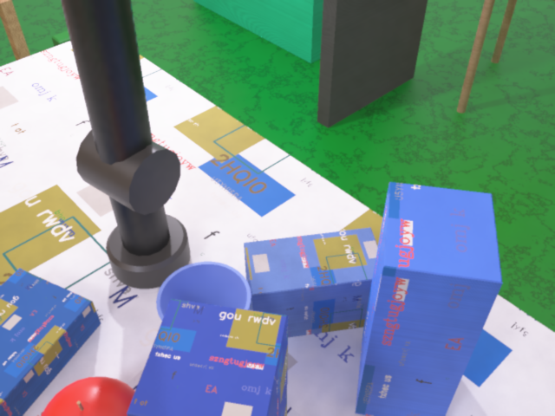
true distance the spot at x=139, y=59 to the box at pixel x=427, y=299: 0.28 m
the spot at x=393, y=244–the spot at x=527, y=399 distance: 0.24 m
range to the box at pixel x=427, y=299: 0.37 m
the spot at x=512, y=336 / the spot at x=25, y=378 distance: 0.44 m
